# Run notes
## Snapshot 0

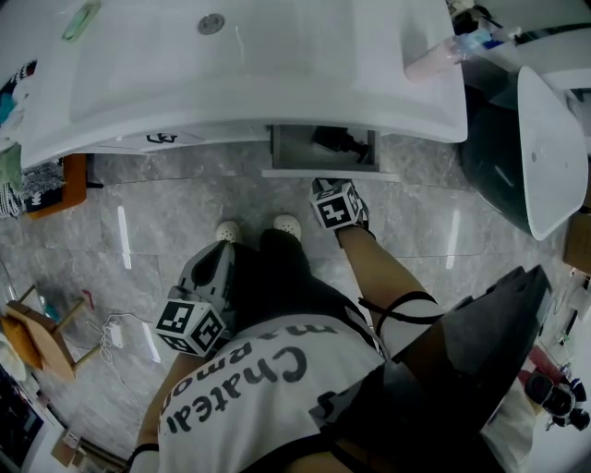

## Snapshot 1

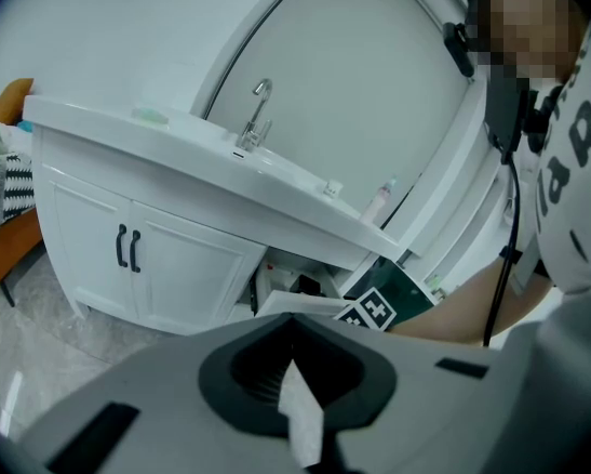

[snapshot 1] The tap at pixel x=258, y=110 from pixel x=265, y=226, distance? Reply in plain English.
About 49.0 centimetres.

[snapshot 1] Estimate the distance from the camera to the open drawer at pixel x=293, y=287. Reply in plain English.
It's about 45.9 centimetres away.

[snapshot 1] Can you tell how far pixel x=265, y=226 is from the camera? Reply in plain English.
32.2 centimetres, roughly.

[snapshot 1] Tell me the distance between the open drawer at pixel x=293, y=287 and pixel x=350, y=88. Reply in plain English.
Roughly 107.0 centimetres.

